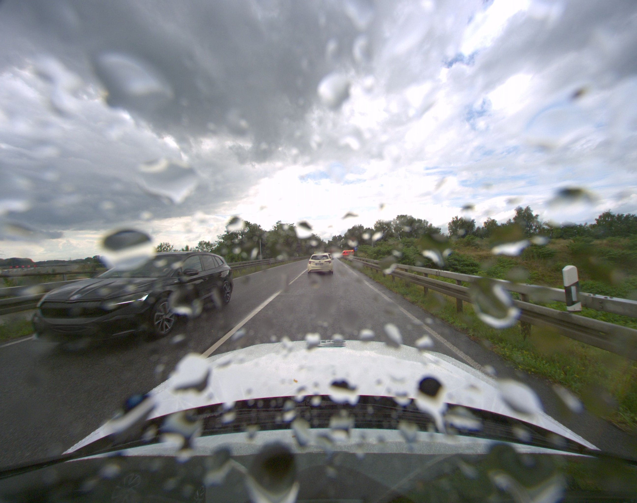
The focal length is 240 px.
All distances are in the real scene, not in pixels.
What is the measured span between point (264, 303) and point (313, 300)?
1508mm

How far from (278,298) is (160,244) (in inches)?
2593

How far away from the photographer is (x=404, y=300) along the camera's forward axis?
7264 mm

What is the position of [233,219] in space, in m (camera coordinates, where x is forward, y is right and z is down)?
(67.05, -25.29, -8.35)

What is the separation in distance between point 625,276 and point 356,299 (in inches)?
2265

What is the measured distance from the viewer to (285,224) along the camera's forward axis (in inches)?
2445

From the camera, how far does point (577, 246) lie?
51038 millimetres

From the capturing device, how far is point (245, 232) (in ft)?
211

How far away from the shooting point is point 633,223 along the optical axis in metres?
72.5

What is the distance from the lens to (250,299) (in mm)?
7902

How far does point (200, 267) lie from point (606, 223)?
121 meters

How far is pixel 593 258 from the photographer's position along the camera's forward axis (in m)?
50.2

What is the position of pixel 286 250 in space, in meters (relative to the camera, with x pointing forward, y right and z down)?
(56.82, -8.65, 0.15)

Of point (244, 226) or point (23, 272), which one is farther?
point (244, 226)

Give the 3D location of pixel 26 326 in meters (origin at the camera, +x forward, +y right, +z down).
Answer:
(5.25, -6.54, 1.67)

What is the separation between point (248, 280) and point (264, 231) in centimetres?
6239

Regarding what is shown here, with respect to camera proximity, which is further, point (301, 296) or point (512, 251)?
point (512, 251)

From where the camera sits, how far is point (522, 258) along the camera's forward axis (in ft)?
166

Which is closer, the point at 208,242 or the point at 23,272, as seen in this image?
the point at 23,272

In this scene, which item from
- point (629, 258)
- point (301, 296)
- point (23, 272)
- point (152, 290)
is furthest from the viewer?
point (629, 258)

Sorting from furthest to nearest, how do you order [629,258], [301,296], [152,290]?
[629,258], [301,296], [152,290]

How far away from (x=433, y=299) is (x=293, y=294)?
15.2ft

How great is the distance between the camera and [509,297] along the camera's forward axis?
3.90 m
